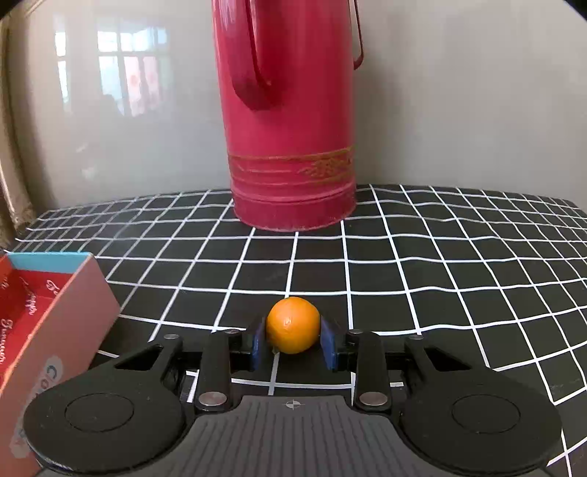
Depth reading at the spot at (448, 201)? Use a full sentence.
The spot at (448, 201) has a depth from the camera of 31.5 centimeters.
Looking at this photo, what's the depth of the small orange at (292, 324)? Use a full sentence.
The range from the camera to the small orange at (292, 324) is 12.7 centimeters.
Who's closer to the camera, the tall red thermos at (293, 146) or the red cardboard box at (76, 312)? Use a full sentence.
From the camera's viewpoint, the closer of the tall red thermos at (293, 146) and the red cardboard box at (76, 312) is the red cardboard box.
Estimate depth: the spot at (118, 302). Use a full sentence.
The spot at (118, 302) has a depth from the camera of 20.4 centimeters.
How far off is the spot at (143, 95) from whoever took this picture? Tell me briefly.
The camera depth at the spot at (143, 95) is 32.9 centimeters.
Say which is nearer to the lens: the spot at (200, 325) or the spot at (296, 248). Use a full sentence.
Comparing the spot at (200, 325) with the spot at (296, 248), the nearer to the camera is the spot at (200, 325).
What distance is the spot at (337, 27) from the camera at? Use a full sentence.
From the look of it, the spot at (337, 27) is 18.0 centimeters from the camera.
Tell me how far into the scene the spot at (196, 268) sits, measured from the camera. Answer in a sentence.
The distance from the camera to the spot at (196, 268) comes out to 23.7 centimeters.
